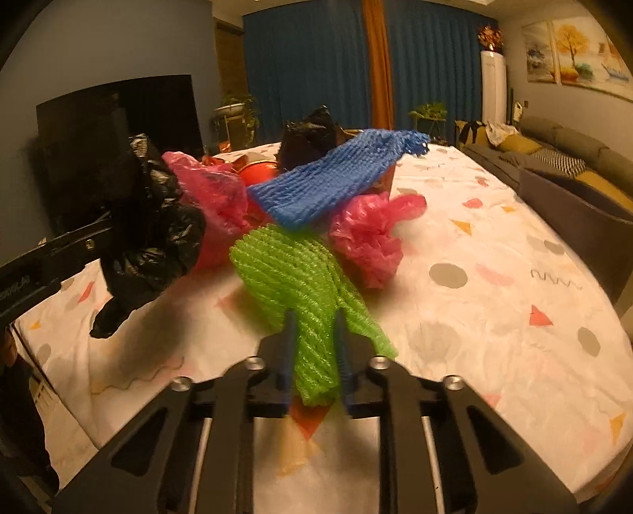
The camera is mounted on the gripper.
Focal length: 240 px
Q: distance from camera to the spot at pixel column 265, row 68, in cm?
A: Around 252.5 centimetres
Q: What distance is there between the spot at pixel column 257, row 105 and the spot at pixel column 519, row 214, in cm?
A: Around 351.4 centimetres
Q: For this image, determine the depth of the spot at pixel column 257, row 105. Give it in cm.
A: Around 287.2 centimetres
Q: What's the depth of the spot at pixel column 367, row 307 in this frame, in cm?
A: Around 16.9 centimetres
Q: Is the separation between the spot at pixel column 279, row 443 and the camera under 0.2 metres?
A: Yes
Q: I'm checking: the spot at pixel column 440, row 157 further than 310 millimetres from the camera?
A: Yes
